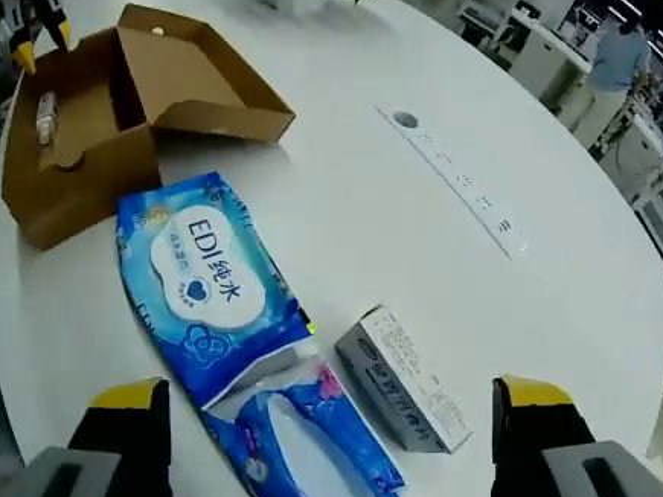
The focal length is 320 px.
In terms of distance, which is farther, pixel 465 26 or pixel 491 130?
pixel 465 26

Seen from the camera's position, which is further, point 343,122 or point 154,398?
point 343,122

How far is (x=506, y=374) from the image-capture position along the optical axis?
28.0 cm

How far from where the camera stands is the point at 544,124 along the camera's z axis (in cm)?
62.2

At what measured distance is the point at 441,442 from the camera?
18.0 cm

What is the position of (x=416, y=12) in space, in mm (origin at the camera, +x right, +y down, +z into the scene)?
(293, -804, 855)

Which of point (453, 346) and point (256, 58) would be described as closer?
point (453, 346)

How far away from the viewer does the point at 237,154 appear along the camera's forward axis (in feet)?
1.123

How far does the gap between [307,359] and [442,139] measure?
382 millimetres

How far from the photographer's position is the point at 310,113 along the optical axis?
407mm

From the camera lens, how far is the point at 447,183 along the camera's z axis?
0.400m

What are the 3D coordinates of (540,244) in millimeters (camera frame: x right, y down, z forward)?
(297, -4, 388)

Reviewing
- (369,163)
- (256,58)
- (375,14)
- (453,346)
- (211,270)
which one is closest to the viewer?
(211,270)

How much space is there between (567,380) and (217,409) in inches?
14.99

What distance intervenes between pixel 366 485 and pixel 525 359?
0.233 metres

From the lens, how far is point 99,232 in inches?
10.17

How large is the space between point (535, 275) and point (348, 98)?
366 mm

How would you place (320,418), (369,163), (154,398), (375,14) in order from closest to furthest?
(154,398)
(320,418)
(369,163)
(375,14)

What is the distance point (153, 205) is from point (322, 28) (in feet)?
1.889

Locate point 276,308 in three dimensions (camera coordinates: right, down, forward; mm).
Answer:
(-40, 45, 232)

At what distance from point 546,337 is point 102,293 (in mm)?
472

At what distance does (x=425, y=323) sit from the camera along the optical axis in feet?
0.954

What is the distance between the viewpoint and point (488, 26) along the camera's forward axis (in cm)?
223.8
